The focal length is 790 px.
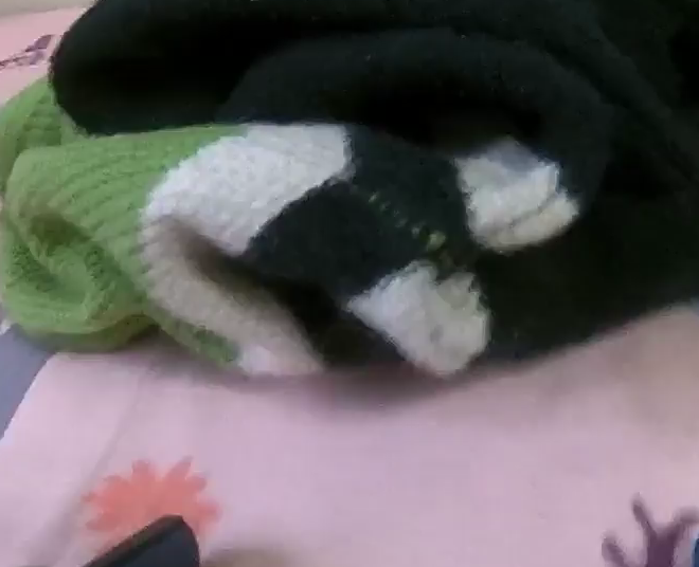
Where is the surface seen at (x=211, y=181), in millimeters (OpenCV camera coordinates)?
(-28, -21, 158)

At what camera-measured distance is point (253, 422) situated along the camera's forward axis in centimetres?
20.5

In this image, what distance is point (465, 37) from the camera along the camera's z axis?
0.521ft

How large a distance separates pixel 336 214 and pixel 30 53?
378 millimetres

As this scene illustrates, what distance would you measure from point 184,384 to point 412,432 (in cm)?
6.8

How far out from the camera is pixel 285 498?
0.19 metres

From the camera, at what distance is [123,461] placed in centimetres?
20.2

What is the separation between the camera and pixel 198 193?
159mm

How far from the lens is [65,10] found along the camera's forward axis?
49.6 centimetres

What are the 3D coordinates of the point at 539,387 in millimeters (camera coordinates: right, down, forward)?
(49, 27, 200)

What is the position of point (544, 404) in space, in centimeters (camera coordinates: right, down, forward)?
(5.0, 3.1, 19.6)

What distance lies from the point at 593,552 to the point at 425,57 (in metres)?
0.11

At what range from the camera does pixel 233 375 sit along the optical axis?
21.9 cm

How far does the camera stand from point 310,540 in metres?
0.18

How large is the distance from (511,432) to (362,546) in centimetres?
4.8

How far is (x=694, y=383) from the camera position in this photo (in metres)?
0.19
